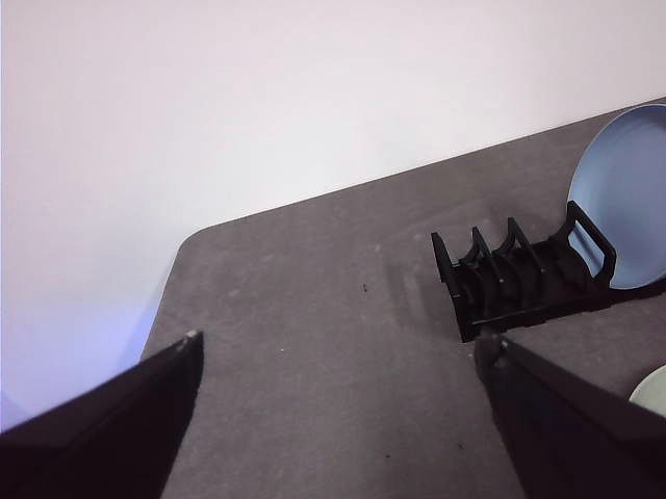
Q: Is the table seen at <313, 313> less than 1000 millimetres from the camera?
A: Yes.
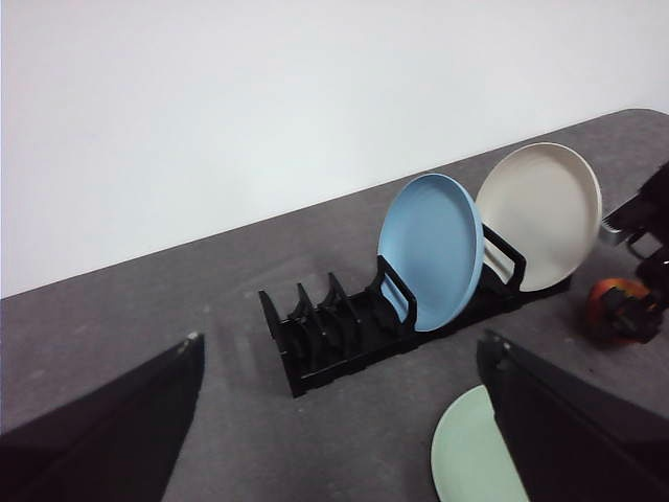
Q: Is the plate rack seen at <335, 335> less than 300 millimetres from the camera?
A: No.
